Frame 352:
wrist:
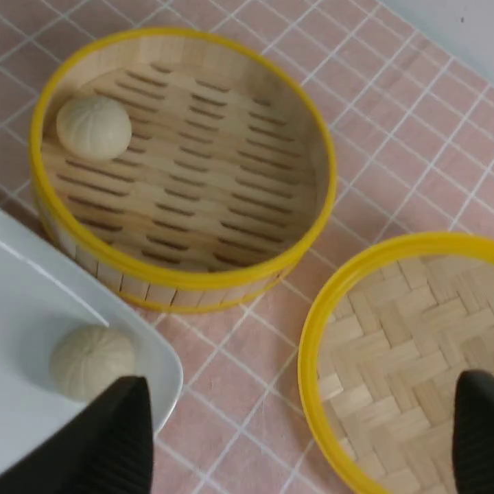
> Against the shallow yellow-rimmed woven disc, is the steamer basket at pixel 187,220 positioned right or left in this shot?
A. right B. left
B
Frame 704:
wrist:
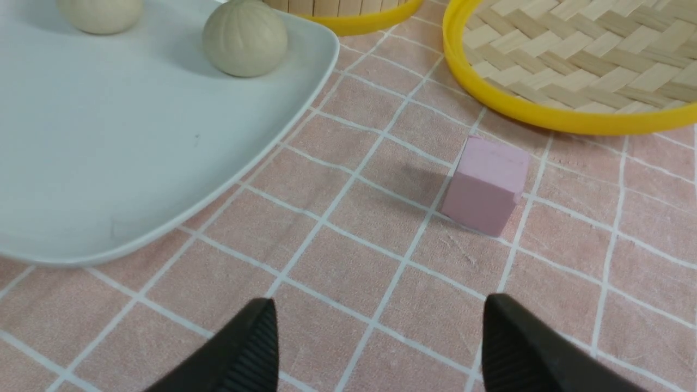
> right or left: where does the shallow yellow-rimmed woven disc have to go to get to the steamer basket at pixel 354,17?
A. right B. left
B
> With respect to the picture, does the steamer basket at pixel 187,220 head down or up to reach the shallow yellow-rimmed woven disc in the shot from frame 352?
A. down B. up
A
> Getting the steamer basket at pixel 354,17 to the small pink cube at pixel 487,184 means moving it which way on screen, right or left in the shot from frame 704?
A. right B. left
A
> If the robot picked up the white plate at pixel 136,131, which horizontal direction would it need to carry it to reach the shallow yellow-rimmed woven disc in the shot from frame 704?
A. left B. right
B
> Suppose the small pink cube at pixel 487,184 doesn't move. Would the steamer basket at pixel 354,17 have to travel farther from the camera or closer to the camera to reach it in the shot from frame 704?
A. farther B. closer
B
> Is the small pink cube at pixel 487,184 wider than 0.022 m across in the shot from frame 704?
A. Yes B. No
A
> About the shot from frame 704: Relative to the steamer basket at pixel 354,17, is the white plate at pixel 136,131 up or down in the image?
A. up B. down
B
